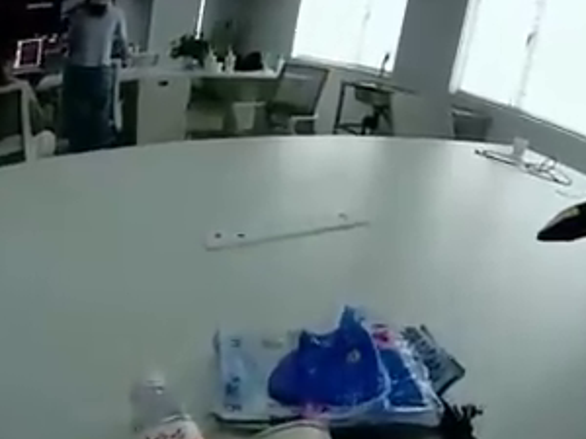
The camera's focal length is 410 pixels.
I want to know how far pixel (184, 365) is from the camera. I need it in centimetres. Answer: Along the camera's viewing axis, pixel (184, 365) is 37.1 cm out.
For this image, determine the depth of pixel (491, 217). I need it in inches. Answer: The camera is separated from pixel (491, 217) by 33.4 in.
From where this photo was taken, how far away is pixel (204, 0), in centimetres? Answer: Pixel (204, 0) sits 595.6 cm from the camera.
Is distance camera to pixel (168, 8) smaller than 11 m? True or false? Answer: True
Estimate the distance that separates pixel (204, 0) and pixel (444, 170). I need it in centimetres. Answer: Straight-line distance, pixel (204, 0) to pixel (444, 170): 620.6 cm.
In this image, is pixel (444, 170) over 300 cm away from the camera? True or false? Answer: False
